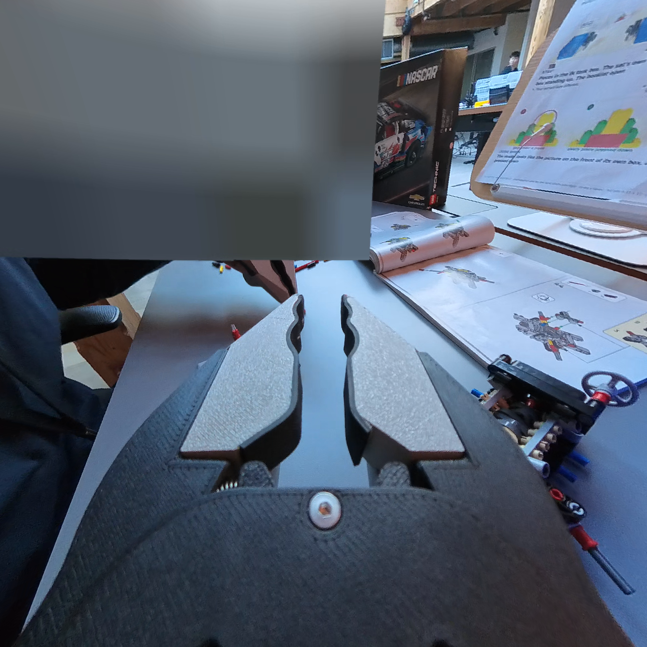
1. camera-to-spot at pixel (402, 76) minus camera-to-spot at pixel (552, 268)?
~0.194 m
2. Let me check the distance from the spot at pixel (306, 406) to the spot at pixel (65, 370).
~1.850 m
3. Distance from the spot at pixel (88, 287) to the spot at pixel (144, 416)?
~0.249 m
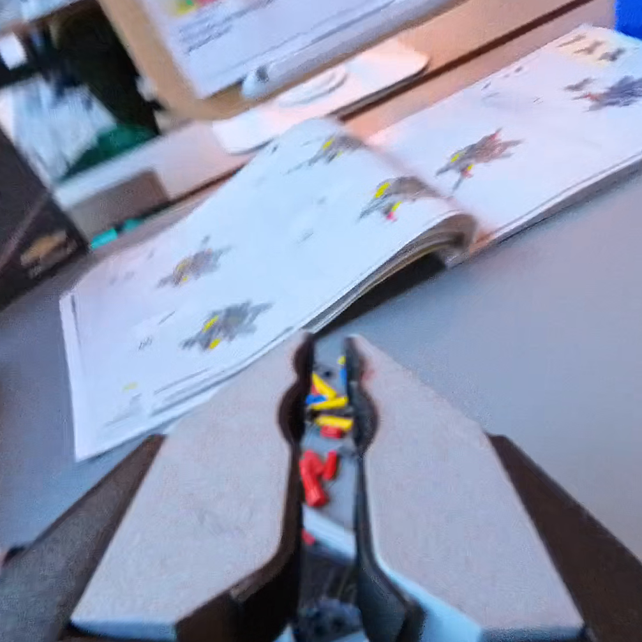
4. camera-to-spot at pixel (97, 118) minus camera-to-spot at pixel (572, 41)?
~2.263 m
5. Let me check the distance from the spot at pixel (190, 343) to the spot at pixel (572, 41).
~0.428 m
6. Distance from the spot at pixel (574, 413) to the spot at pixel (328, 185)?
~0.223 m
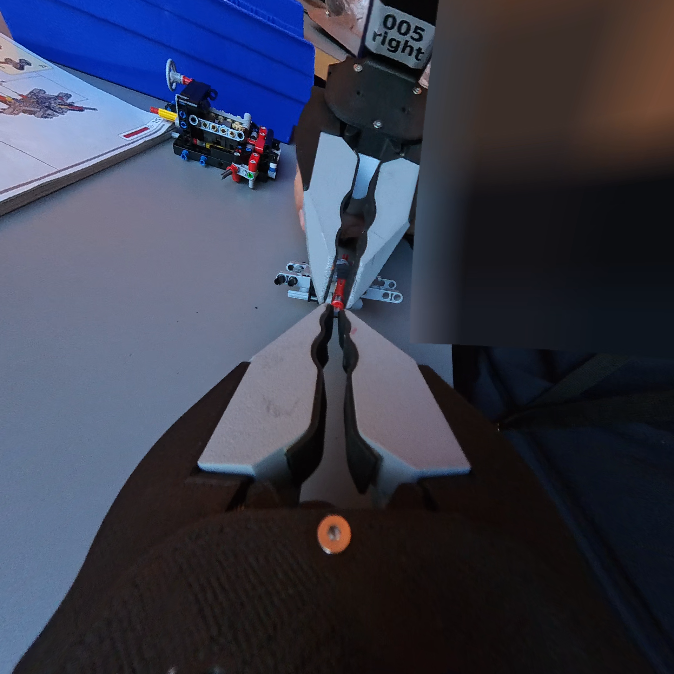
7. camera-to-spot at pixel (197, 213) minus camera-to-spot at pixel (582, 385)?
~0.039 m
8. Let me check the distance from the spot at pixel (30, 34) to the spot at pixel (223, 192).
~0.234 m
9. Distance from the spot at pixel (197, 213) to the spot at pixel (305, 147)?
~0.123 m
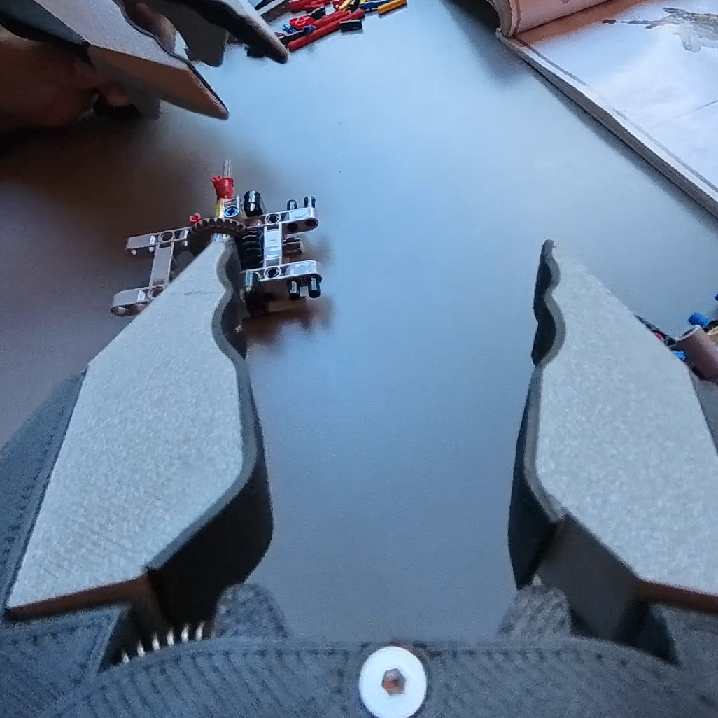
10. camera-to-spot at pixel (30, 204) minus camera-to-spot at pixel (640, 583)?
~0.260 m
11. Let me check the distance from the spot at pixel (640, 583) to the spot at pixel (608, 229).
~0.196 m
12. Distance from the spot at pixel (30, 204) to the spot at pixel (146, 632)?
~0.326 m
